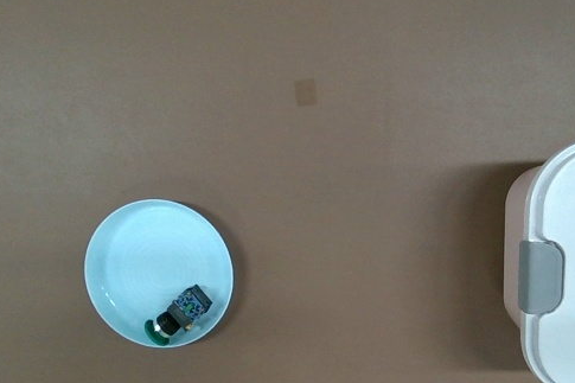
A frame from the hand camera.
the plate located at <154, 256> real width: 7.2 inches
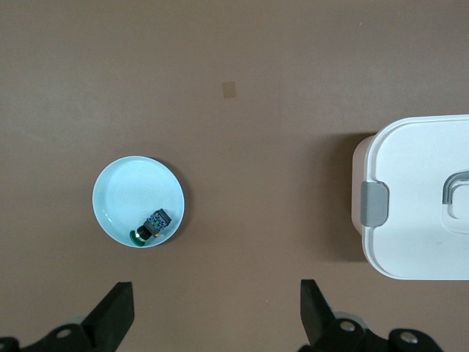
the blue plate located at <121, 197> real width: 7.3 inches
